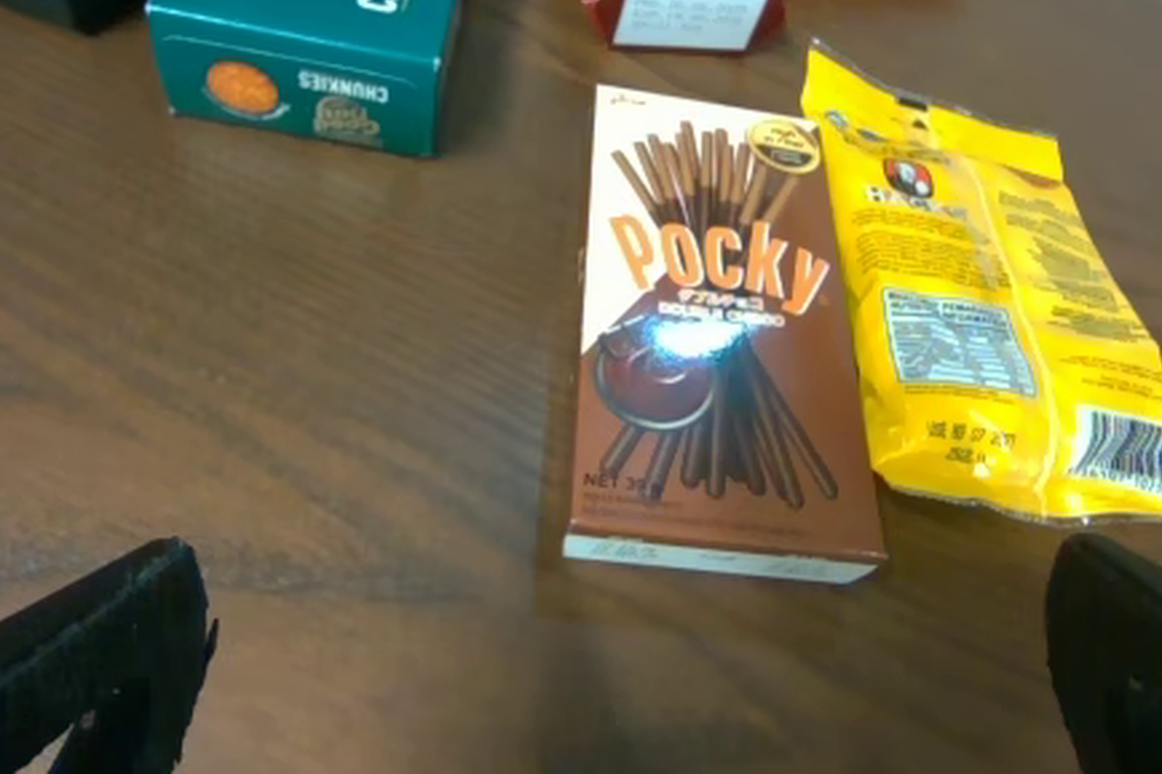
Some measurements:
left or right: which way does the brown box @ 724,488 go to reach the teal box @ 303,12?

Left

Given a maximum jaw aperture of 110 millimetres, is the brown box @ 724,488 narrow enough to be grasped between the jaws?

Yep

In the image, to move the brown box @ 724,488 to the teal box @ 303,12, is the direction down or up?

Up

